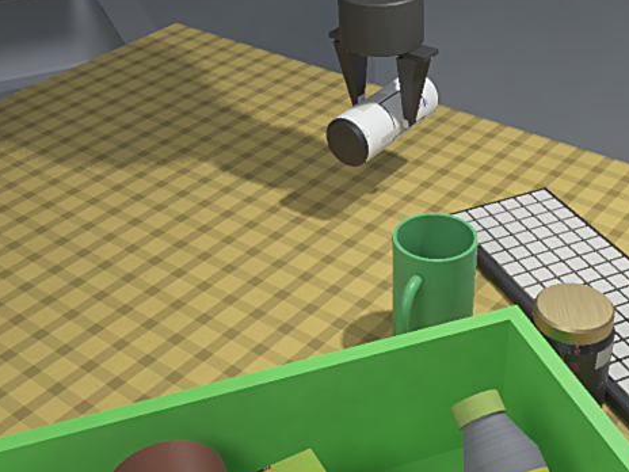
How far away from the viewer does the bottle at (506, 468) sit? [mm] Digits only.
527
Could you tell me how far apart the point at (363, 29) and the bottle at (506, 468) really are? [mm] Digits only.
472
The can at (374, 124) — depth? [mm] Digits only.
913
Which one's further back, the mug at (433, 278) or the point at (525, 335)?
mug at (433, 278)
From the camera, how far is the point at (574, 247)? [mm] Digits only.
891
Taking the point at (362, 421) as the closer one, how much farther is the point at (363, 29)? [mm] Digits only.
205
